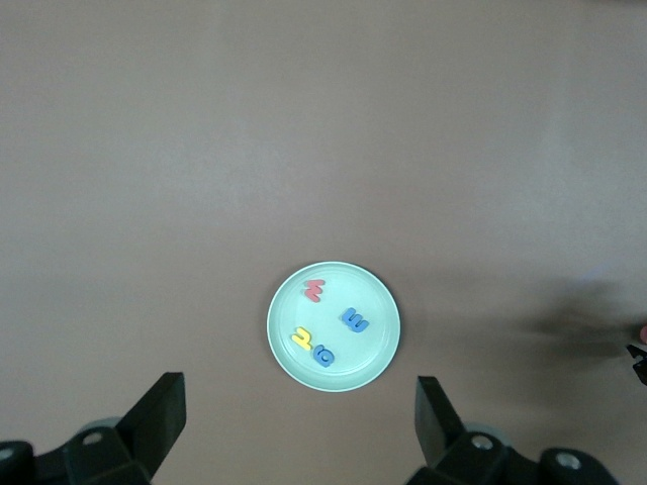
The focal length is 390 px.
<question>Would moving the gripper 57 centimeters in its pointing direction leave it still before the blue plate at (334, 318)? Answer in JSON.</question>
<answer>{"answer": false}</answer>
<question>I need to line up with the blue plate at (334, 318). How far sideways, in cm? A rough figure will do. Answer in JSON. Count right as positive.</question>
<answer>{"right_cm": 2}</answer>
